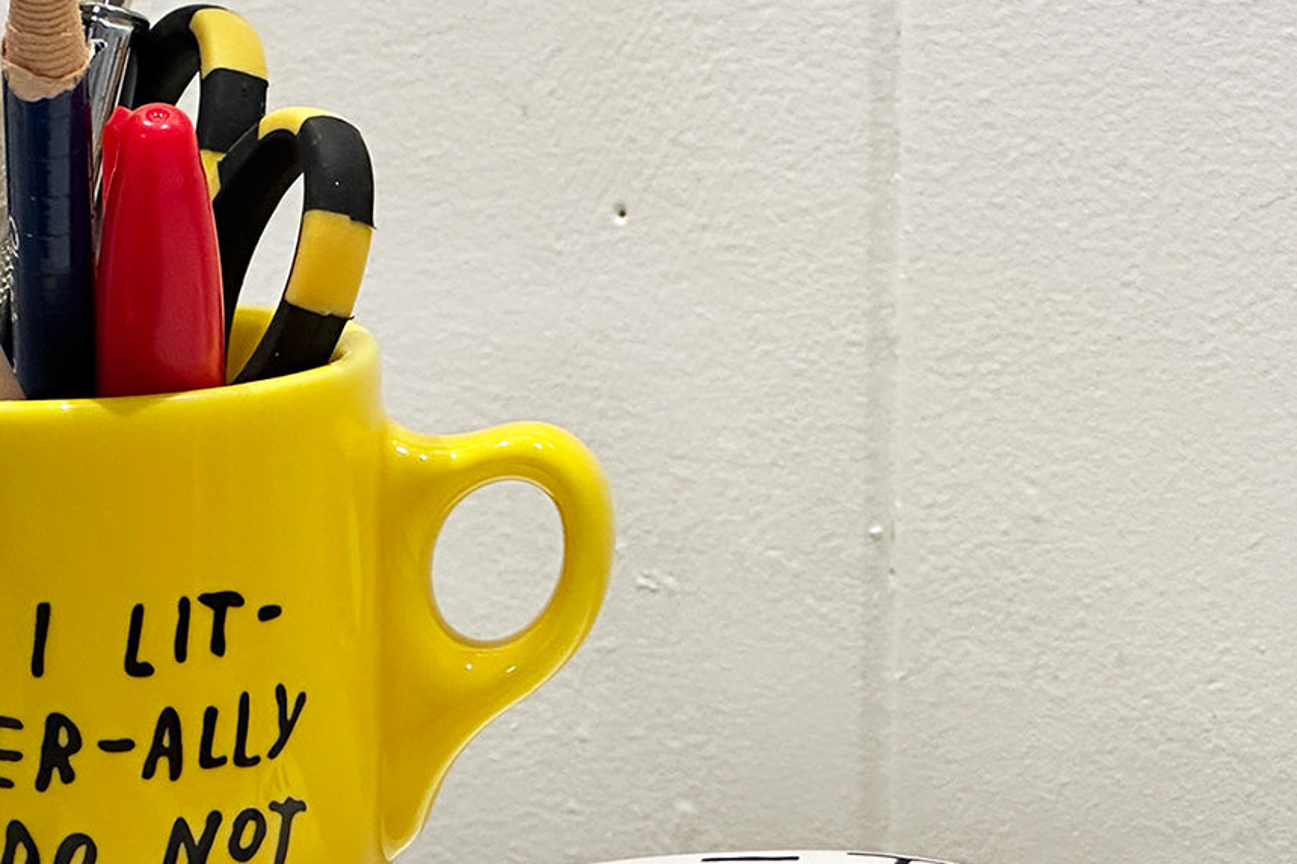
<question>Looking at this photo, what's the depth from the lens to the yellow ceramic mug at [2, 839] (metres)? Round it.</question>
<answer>0.44</answer>
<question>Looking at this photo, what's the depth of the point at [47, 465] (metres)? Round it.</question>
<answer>0.44</answer>
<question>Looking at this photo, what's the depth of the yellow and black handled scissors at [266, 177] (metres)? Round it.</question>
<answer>0.46</answer>
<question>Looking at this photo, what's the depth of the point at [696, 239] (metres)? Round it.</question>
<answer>0.58</answer>
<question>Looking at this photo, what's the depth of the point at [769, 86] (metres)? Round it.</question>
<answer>0.58</answer>
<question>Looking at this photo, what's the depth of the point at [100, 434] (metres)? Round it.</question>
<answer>0.44</answer>
